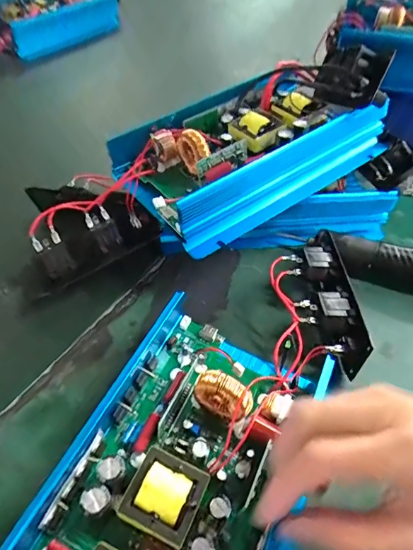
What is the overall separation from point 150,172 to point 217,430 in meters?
0.250

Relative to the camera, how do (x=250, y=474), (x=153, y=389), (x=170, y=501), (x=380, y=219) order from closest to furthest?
(x=170, y=501) < (x=250, y=474) < (x=153, y=389) < (x=380, y=219)

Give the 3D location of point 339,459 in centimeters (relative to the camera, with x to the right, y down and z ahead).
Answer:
(6.1, 8.5, 19.2)

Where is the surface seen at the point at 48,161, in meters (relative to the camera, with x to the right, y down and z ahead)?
(-0.406, -0.291, 1.077)

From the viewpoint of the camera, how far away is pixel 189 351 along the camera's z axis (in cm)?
35.4

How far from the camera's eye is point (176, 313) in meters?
0.374

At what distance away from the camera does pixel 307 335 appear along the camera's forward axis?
1.297 feet

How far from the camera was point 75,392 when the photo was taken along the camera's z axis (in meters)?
0.344

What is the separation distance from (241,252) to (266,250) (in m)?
0.030

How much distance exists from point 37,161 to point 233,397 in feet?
3.199

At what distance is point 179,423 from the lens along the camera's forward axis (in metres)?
0.319

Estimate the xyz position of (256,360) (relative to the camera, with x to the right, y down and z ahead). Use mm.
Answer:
(44, 76, 370)

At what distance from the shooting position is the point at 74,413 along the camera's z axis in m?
0.334

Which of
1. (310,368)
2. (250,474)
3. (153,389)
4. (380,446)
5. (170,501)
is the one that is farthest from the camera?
(310,368)

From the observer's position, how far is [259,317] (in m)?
0.407

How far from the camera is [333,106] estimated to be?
437 millimetres

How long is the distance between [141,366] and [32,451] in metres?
0.100

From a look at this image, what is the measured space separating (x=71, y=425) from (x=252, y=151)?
299mm

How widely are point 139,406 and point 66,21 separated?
0.732 m

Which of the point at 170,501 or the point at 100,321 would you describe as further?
the point at 100,321

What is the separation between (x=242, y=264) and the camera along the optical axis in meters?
0.446

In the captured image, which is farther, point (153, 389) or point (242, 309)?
point (242, 309)

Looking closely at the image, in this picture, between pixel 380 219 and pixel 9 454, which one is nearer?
pixel 9 454
